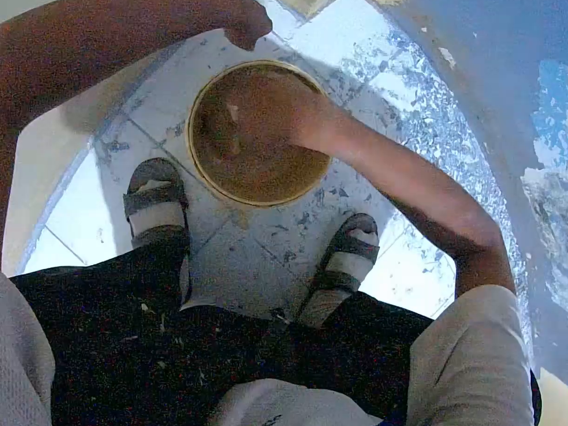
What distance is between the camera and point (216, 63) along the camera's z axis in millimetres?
456

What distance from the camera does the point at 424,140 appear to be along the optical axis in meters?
0.56

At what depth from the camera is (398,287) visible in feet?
2.15

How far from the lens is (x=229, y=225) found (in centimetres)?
53.4

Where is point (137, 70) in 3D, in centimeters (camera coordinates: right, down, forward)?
(-26.1, -27.0, 43.2)

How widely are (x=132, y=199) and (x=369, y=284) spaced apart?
1.769 feet

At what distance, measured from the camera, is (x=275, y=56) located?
0.48 metres

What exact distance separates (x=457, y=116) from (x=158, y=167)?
664 mm

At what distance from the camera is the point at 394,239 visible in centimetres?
61.0

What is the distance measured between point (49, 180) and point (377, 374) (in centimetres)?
73.0

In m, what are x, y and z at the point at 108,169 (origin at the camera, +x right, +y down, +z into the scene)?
(-0.323, -0.087, 0.460)

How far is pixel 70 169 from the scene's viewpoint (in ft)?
1.46

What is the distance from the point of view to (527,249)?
0.71 meters

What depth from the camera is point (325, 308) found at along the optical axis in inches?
20.14

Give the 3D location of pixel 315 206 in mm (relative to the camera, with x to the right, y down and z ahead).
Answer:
(61, -14, 557)
